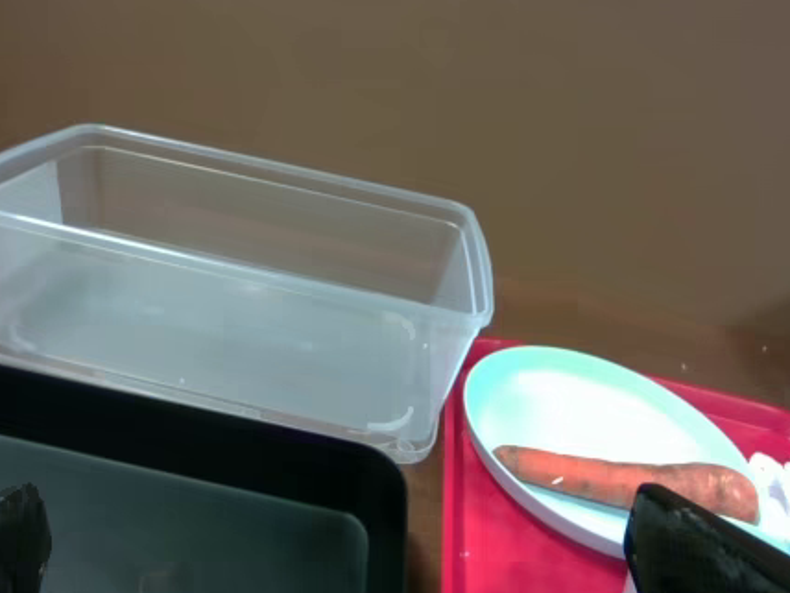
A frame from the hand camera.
Q: What's the horizontal offset of the plate near (556, 401) from the tool tip in this view?
A: Right by 15.2 cm.
Q: How far should the fingers shift up or down, in the wrist frame, to be in line with the black tray near (227, 518)?
A: Down by 15.1 cm.
Q: the depth at the carrot near (606, 481)?
A: 33.4 cm.
Q: Which side of the fingers is the black tray near (227, 518) on, and how far over?
A: Left by 5.6 cm.
Q: Along the gripper's pointing direction, would the plate near (556, 401) lie beyond a 60 cm advance? (Y/N)
A: N.
